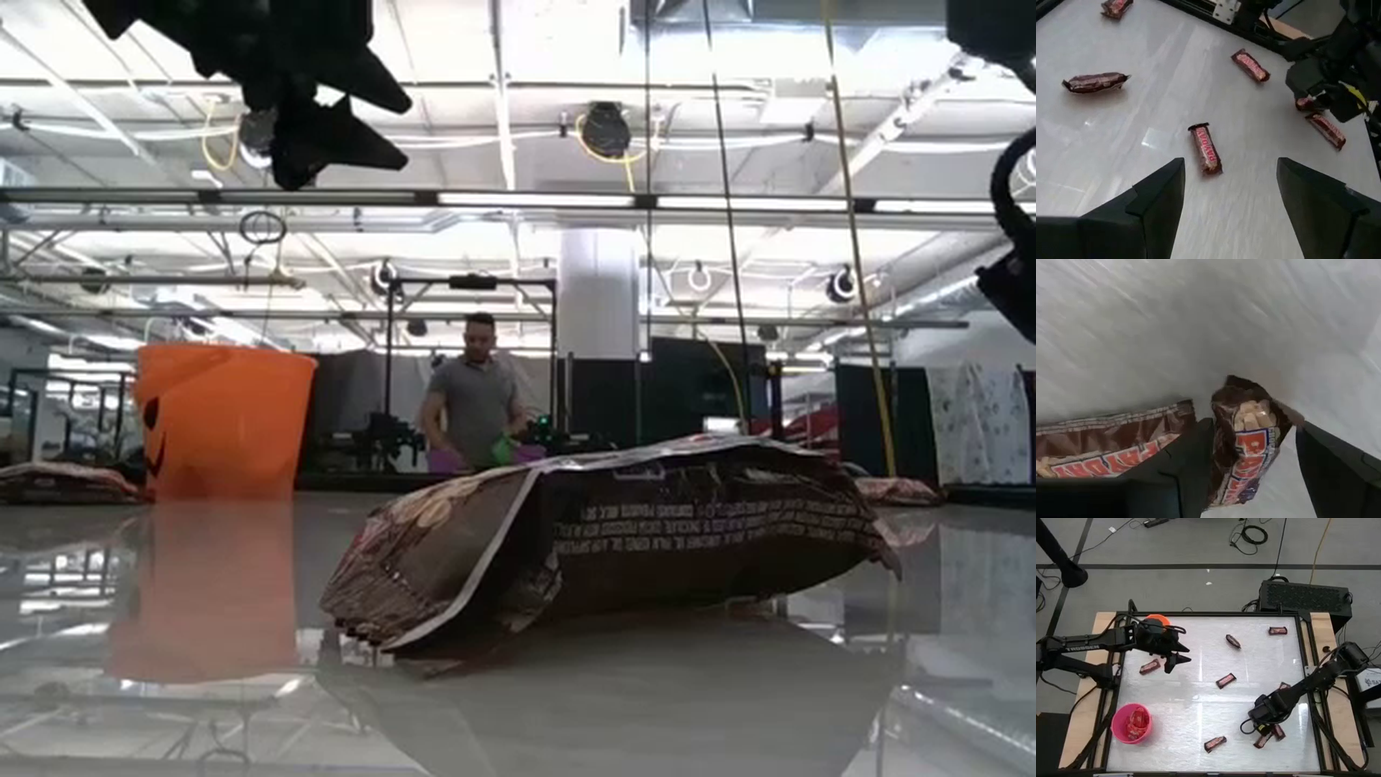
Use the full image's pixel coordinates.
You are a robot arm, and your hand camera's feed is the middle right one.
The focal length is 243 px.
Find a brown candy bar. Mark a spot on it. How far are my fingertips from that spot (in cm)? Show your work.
Where the fingertips would meet: pixel (1257, 428), depth ≈ 10.9 cm
Brown candy bar: pixel (1243, 442), depth ≈ 9.6 cm
Ahead = object depth − fingertip depth = 9.6 − 10.9 = -1.3 cm
Right of the fingertips ≈ -0.7 cm
Down from the fingertips ≈ 0.4 cm
Straight-line distance = √(ahead² + right² + down²) = √((-1.3)² + (-0.7)² + 0.4²) = 1.5 cm
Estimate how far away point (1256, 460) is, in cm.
10.1
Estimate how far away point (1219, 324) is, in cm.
9.8
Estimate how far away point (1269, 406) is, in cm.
9.7
